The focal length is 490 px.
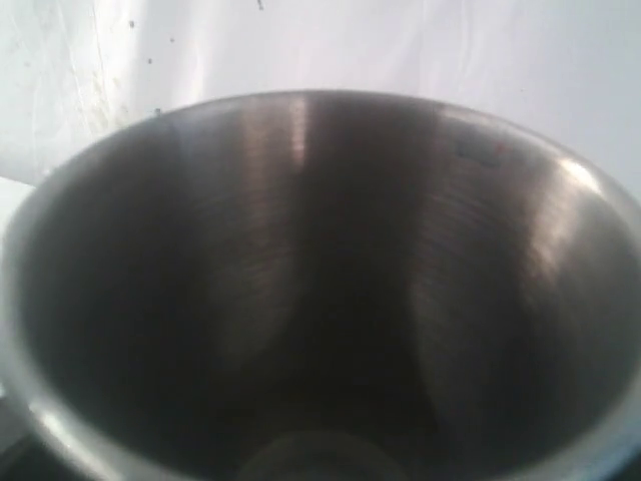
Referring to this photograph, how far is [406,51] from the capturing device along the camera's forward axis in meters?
0.470

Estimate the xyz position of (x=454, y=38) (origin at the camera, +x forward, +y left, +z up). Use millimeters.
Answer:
(446, -121, 160)

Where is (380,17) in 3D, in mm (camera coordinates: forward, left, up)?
(465, -57, 187)

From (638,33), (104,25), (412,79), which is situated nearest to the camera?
(638,33)

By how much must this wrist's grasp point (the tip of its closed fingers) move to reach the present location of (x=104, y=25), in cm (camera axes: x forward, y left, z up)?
(48.1, 26.1, 26.5)

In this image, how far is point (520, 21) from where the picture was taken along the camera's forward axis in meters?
0.419

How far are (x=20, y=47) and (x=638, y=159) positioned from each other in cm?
74.7

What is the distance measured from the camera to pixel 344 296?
0.157m

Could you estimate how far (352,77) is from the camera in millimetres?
503

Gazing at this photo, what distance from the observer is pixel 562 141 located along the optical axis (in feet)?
1.474

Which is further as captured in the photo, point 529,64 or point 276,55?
point 276,55

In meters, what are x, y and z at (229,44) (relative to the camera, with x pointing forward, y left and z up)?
(0.543, 0.098, 0.189)

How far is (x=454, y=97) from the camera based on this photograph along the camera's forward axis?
47.0 centimetres

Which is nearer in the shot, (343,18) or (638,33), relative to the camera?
(638,33)

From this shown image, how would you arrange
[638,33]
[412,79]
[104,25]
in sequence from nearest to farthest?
[638,33] < [412,79] < [104,25]

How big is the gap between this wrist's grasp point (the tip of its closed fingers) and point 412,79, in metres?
0.405

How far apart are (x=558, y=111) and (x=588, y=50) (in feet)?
0.177

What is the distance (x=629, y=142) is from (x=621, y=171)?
1.06 inches

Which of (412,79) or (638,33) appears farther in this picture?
(412,79)

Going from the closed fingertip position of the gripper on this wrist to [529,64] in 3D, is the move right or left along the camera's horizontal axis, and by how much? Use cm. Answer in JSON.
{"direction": "right", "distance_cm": 18.0}

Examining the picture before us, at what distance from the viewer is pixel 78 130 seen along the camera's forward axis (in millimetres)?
704

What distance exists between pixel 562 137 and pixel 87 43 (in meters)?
0.558

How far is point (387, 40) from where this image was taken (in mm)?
472

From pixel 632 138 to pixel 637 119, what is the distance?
1.7 centimetres

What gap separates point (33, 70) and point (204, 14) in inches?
12.13

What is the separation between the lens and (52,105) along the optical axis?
702 mm
